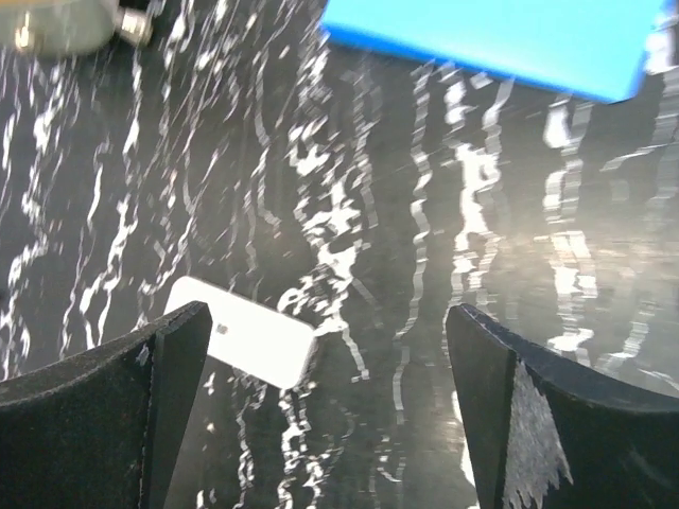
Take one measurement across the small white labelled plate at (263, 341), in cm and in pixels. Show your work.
True span ≈ 5.2 cm
Edges: (225, 363), (251, 300)
Span in pixels = √((251 - 225)² + (363 - 300)²) = 68 px
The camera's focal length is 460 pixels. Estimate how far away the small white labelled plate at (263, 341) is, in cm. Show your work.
Distance = focal length × true span / span in pixels = 460 × 5.2 / 68 = 35.2 cm
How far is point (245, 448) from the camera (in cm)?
36.0
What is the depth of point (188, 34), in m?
0.425
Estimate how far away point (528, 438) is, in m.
0.084
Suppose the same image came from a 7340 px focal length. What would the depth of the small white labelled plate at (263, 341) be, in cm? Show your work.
Distance = focal length × true span / span in pixels = 7340 × 5.2 / 68 = 561.3 cm
